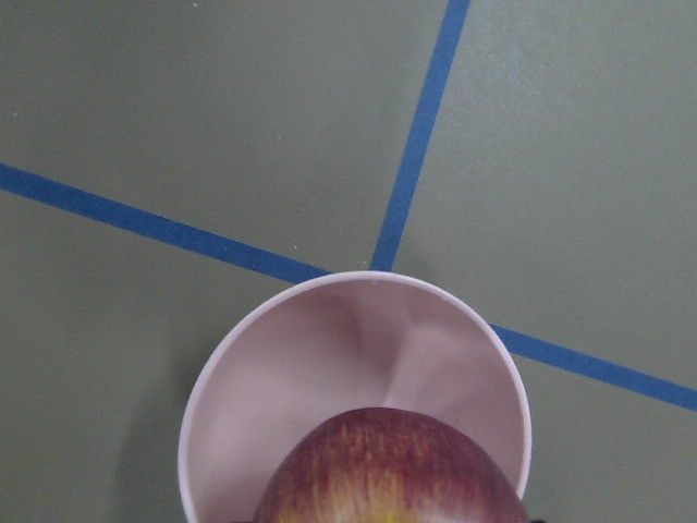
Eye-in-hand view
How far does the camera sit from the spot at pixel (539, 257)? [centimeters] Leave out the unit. 24.4
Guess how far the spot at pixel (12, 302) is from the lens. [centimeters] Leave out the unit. 20.8
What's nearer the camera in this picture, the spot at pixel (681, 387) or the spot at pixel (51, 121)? spot at pixel (51, 121)
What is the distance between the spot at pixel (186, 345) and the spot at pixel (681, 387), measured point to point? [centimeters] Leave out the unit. 24.3
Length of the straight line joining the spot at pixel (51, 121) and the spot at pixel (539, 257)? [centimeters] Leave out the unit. 22.6
